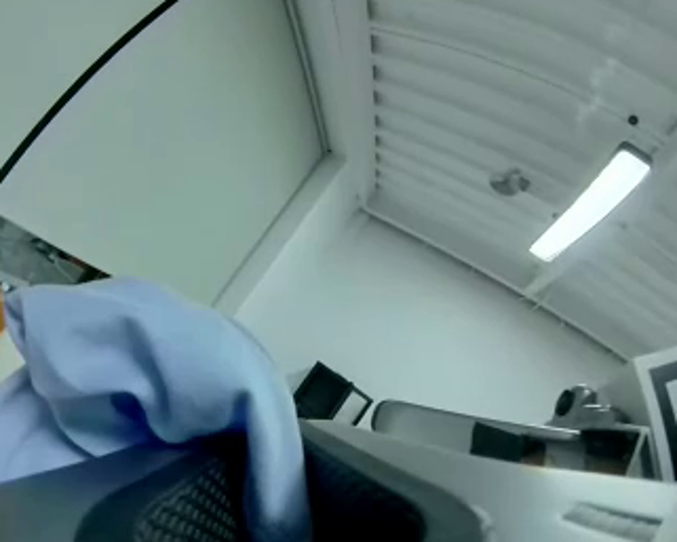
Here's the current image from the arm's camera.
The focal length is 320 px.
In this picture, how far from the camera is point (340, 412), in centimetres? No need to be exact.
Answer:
Close to 253 cm.
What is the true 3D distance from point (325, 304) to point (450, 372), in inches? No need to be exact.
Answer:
About 52 in apart.
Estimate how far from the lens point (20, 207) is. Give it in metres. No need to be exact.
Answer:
About 0.81 m from the camera.
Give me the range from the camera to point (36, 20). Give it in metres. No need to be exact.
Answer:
0.57 m from the camera.
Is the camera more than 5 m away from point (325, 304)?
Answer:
No.
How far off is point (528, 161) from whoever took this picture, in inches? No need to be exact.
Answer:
It's 79 in away.
